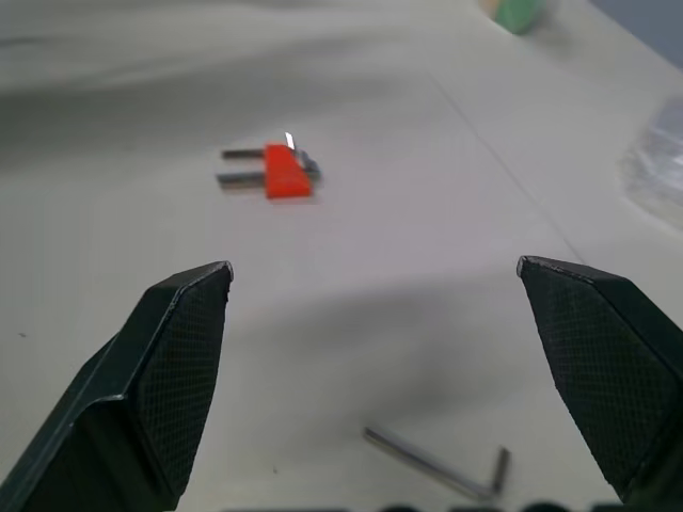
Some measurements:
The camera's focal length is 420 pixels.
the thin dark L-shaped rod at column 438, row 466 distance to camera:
19.6 centimetres
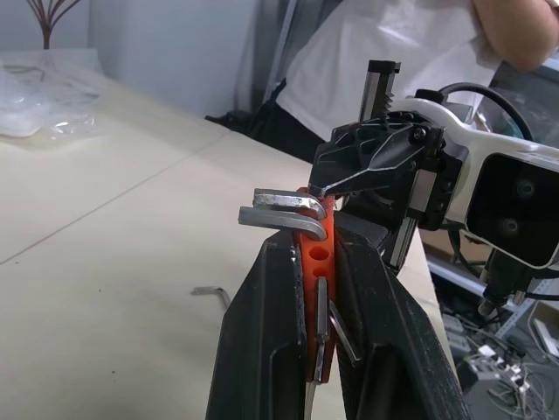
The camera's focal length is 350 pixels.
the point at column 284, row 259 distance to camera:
7.2 centimetres
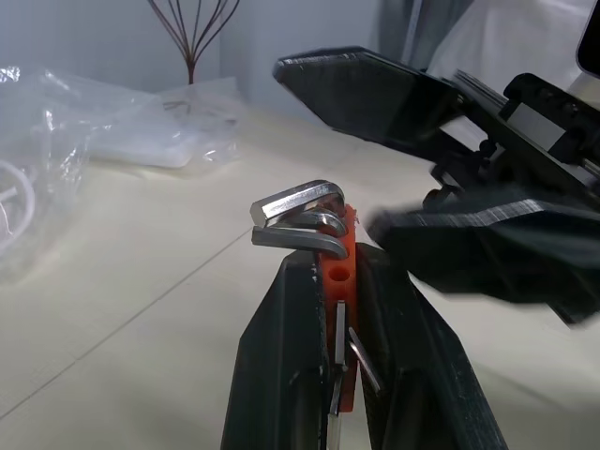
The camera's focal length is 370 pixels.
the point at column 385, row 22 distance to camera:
95.4 centimetres
